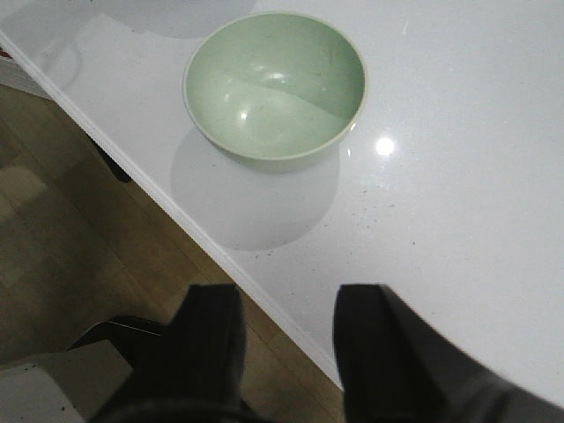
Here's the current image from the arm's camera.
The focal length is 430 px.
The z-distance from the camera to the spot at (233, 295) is 104 mm.
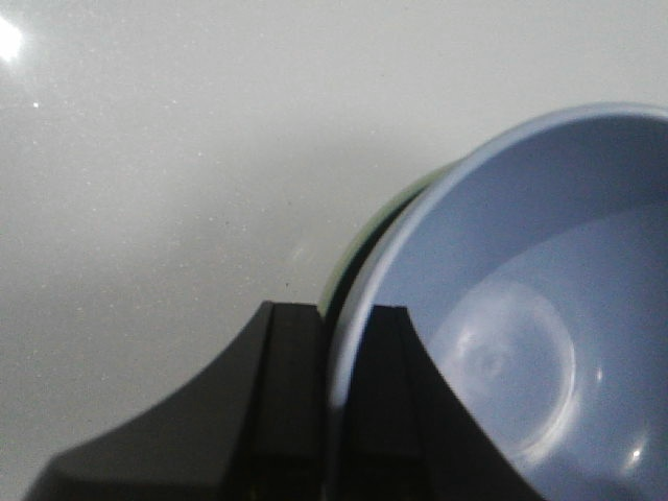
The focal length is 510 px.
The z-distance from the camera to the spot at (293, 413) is 79 mm.
